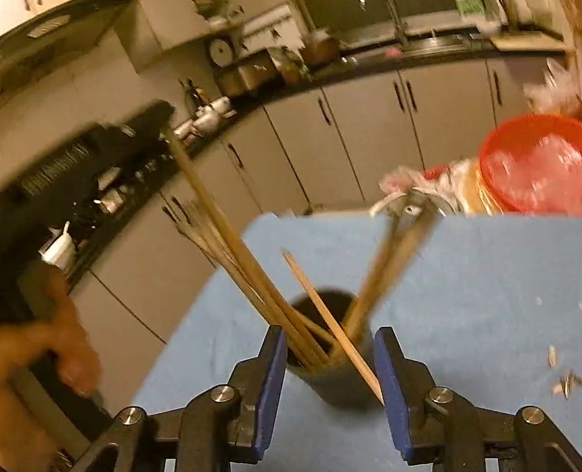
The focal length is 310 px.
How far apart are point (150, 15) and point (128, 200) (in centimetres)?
101.1

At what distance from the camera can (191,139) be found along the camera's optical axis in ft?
4.488

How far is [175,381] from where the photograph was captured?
38.8 centimetres

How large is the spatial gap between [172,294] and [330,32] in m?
1.564

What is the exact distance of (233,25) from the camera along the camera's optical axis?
1.725 m

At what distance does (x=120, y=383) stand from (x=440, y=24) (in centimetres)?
227.4

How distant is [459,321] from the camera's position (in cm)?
28.7

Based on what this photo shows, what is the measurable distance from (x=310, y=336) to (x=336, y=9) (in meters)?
1.979

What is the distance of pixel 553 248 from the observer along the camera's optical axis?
285 millimetres

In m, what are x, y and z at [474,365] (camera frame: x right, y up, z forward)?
(0.175, -0.124, 0.243)

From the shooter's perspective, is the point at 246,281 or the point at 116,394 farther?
the point at 116,394

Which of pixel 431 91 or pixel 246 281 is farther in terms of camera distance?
pixel 431 91

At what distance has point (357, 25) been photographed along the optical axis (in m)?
1.564

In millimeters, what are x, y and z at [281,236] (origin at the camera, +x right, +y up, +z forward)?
(-17, 0, 547)

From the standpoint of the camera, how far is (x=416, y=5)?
4.283ft

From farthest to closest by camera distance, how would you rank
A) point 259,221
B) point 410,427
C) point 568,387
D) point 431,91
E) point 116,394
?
point 431,91, point 116,394, point 259,221, point 568,387, point 410,427

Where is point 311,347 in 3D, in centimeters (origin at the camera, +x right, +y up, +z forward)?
(1.6, -9.6, 25.6)

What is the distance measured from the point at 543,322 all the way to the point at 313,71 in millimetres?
1652

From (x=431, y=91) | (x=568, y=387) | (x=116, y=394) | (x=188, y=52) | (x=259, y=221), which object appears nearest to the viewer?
(x=568, y=387)

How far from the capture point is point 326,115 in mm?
1428

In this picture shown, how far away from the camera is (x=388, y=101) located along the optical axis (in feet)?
4.052

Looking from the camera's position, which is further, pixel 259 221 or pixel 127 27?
pixel 127 27

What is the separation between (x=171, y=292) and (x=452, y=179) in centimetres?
104.1
